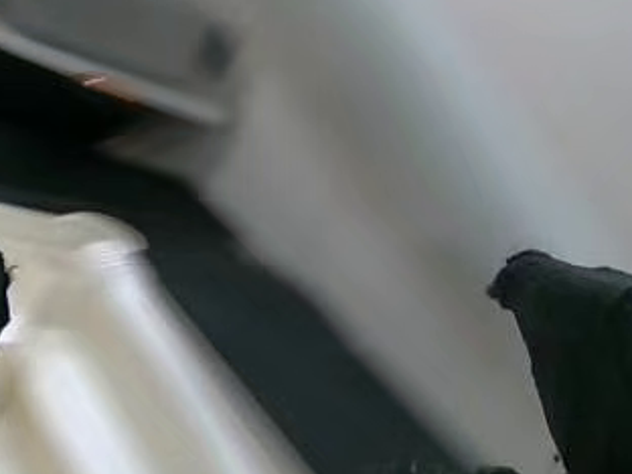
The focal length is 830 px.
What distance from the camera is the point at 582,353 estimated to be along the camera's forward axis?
9.1 centimetres

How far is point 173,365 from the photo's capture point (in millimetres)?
444

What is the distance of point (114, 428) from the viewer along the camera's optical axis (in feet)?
1.368

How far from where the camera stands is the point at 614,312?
0.085 m

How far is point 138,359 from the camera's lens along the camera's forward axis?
0.449 meters

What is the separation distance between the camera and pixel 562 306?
95mm

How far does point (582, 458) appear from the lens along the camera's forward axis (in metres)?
0.091

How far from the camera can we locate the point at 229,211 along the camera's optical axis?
891 millimetres

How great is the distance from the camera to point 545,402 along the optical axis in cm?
10.0

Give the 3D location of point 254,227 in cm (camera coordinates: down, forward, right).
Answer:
(-0.9, 86.5, -6.6)

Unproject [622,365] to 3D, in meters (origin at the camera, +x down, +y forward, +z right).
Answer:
(0.012, 0.084, 0.029)
